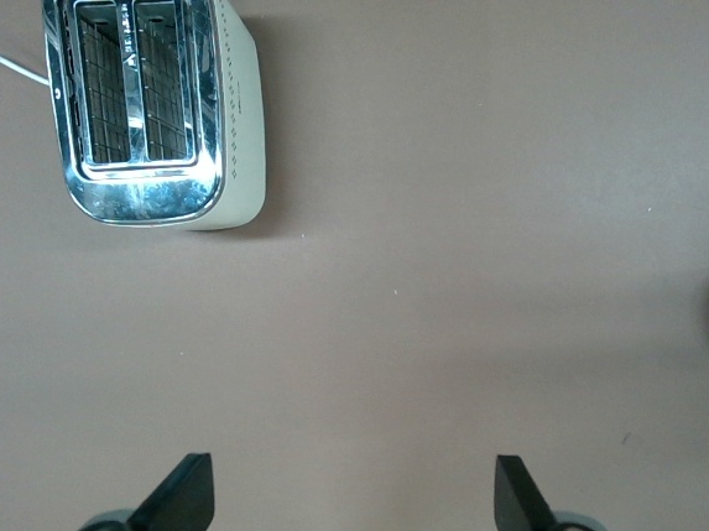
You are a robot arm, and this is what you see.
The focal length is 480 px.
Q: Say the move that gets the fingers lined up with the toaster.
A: 209 millimeters left and 243 millimeters up, roughly.
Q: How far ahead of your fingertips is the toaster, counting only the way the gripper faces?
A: 314 millimeters from the fingertips.
